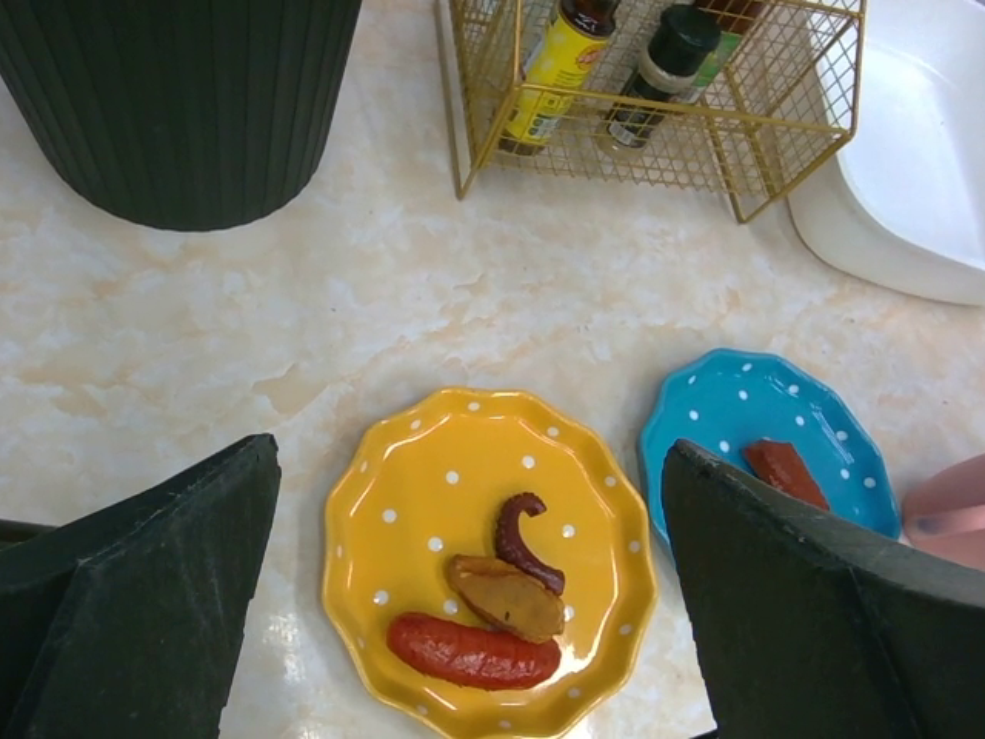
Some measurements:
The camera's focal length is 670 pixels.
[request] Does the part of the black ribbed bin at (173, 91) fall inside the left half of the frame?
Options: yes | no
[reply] yes
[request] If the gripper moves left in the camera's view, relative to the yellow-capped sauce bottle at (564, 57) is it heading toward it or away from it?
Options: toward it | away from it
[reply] away from it
